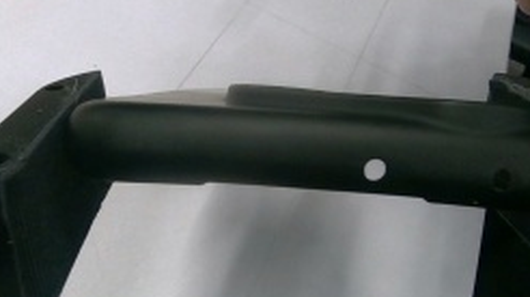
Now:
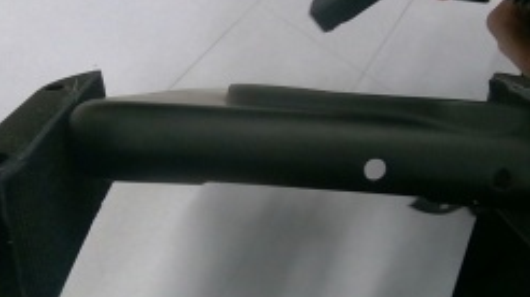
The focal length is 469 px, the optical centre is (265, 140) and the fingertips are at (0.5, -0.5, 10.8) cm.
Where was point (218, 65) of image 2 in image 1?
[217, 65]
